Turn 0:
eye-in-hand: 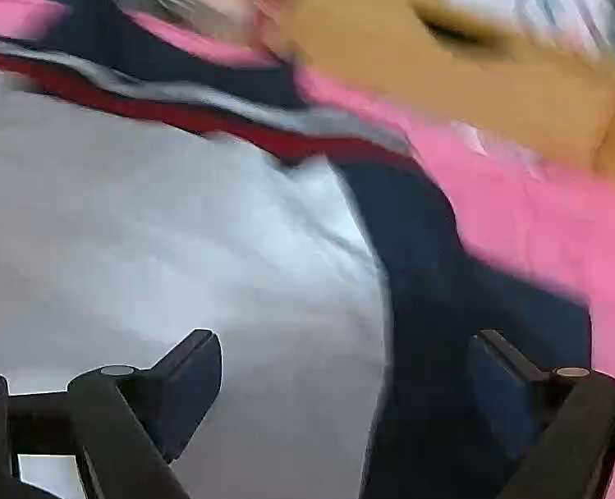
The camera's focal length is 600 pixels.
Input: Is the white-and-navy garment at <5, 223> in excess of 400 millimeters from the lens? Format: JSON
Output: {"answer": false}
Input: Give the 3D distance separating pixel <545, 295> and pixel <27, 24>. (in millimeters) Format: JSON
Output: {"answer_mm": 402}
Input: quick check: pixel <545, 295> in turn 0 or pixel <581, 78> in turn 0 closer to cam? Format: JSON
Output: {"answer": "pixel <545, 295> in turn 0"}
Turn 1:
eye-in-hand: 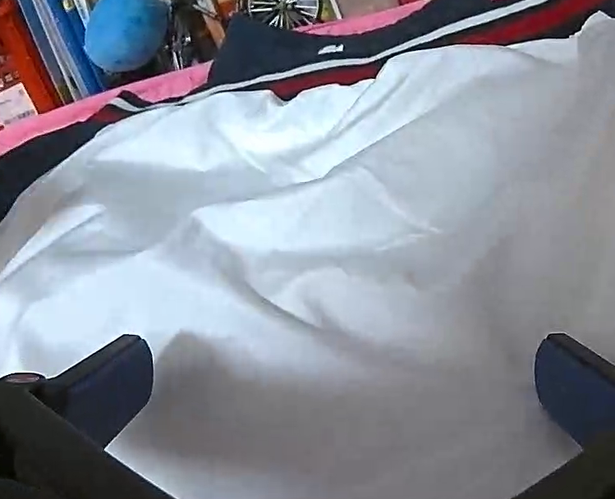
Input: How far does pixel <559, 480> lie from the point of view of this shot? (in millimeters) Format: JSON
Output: {"answer_mm": 65}
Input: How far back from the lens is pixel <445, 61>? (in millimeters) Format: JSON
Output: {"answer_mm": 232}
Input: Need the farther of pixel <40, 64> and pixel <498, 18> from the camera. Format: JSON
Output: {"answer": "pixel <40, 64>"}
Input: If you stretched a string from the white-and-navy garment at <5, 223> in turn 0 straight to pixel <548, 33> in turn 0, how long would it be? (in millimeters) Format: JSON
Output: {"answer_mm": 349}
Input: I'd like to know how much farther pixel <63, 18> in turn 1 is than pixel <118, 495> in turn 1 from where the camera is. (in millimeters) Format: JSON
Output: {"answer_mm": 447}
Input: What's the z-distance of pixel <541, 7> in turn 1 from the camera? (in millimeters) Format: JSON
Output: {"answer_mm": 264}
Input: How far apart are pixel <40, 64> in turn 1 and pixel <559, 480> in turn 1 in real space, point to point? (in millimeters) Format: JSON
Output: {"answer_mm": 588}
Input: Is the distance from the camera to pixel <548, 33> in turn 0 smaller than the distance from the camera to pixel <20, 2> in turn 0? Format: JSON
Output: {"answer": true}
